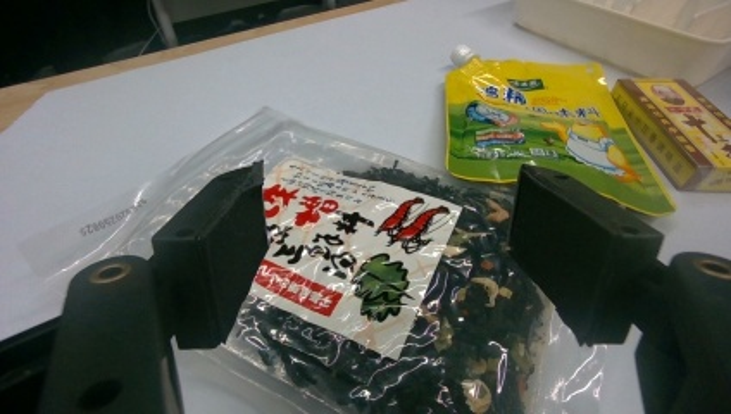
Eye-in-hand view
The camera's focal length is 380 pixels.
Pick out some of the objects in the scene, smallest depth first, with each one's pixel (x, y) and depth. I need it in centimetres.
clear plastic food bag: [437, 314]; 16.7 cm
yellow and brown box: [683, 131]; 27.6 cm
yellow spout pouch: [504, 116]; 29.0 cm
white plastic tray: [688, 40]; 32.8 cm

